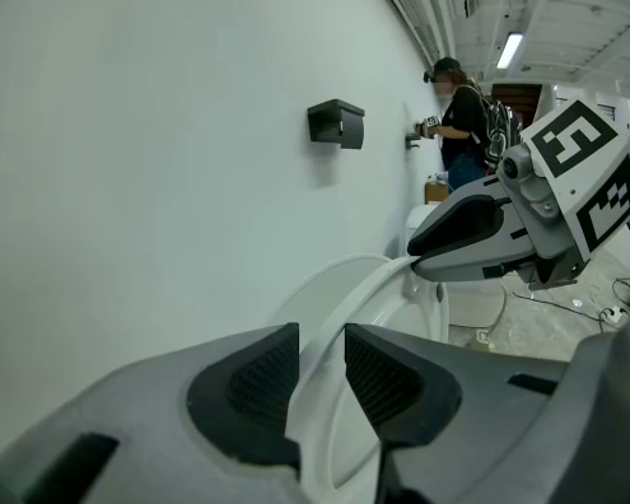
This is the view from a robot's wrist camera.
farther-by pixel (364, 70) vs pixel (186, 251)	344 mm.
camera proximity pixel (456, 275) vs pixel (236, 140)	Pixel (456, 275).
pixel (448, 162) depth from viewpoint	1083 mm.
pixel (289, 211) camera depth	505 mm.
